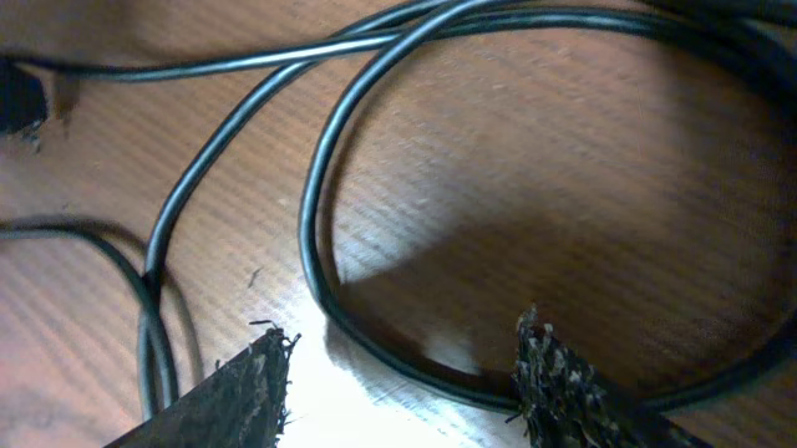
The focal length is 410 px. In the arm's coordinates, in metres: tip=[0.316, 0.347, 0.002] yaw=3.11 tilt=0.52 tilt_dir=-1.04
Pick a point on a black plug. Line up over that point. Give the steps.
Black plug: pixel (23, 101)
Where the gripper would land: (409, 353)
Offset right in the picture: about -0.112 m
Offset up in the picture: about 0.070 m
Picture right, in the arm's axes = (cos(yaw), sin(yaw)) = (cos(3.11), sin(3.11)) = (-1.000, 0.032)
Picture up, in the arm's axes = (-sin(yaw), cos(yaw)) = (-0.032, -1.000)
Move = offset right * picture right + offset up * picture up = -0.112 * (-1.000, 0.032) + 0.070 * (-0.032, -1.000) = (0.110, -0.074) m
Target = tip + move = (0.316, 0.347) + (0.110, -0.074) = (0.426, 0.273) m
Distance to move = sqrt(0.110^2 + (-0.074)^2) = 0.133 m
Lined up to begin with (within 0.02 m)? 0.133 >= 0.02, so no
